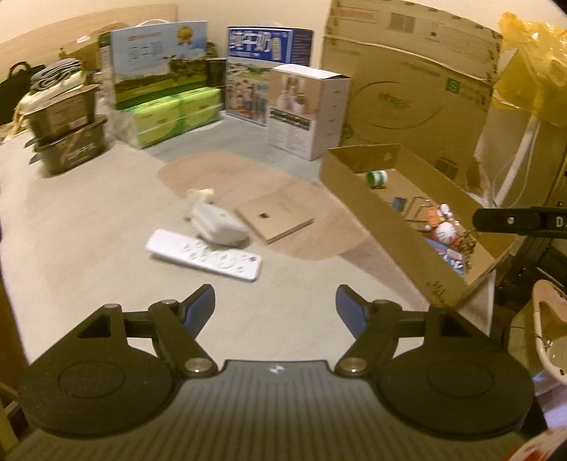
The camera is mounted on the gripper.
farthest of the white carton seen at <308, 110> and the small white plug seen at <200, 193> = the white carton
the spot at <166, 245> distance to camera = 12.4 inches
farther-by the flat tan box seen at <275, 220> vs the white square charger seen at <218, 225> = 3.1 inches
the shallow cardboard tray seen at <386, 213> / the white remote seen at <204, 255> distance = 9.9 inches
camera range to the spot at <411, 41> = 15.4 inches
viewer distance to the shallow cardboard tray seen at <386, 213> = 13.7 inches
